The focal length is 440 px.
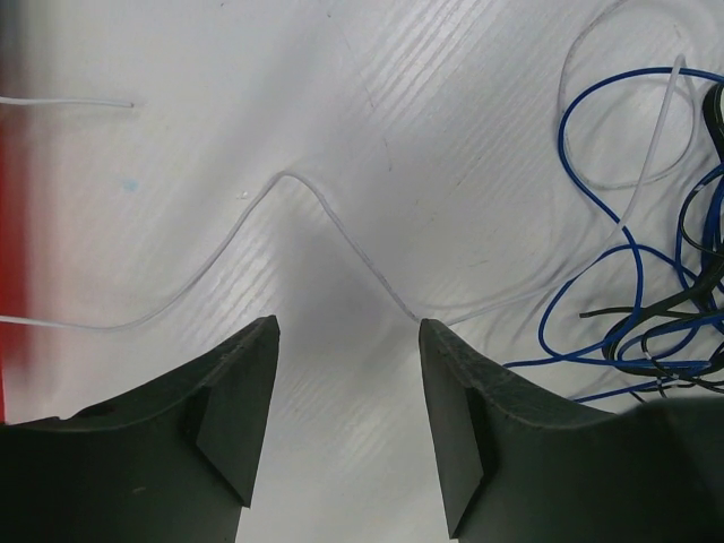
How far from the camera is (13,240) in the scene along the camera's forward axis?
0.565 feet

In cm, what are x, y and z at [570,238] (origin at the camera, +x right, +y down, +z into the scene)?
(8.3, -1.6, 17.8)

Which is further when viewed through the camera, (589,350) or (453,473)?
(589,350)

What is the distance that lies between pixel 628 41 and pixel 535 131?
46 mm

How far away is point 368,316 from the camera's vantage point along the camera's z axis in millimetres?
182

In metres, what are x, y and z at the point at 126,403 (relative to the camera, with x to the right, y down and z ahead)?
(-0.042, 0.022, 0.078)

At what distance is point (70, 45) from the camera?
0.159 m

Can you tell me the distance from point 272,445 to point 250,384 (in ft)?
0.293

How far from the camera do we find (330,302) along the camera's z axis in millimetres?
181

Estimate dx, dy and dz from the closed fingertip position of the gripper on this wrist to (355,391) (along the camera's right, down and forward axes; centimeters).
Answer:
(0.2, 3.2, 3.9)

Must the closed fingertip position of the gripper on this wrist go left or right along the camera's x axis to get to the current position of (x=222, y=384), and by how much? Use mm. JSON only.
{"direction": "left", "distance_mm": 25}

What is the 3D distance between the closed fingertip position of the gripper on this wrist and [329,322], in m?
0.034

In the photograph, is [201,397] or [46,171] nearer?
[201,397]

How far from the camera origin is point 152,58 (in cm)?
16.1

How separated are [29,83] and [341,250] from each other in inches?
5.11

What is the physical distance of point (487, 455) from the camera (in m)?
0.072

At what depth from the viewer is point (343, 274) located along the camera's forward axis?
0.178 metres

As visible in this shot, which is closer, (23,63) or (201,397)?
(201,397)

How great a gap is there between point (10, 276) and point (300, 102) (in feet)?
0.442

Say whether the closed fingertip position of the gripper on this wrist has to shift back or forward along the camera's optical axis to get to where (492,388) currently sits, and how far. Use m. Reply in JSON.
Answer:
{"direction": "back", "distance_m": 0.066}

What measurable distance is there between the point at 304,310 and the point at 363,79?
92 mm

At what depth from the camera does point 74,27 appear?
0.518 feet

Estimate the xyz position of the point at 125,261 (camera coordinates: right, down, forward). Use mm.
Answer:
(-96, -6, 175)

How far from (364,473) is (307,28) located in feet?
0.600

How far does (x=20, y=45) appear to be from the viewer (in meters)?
0.159
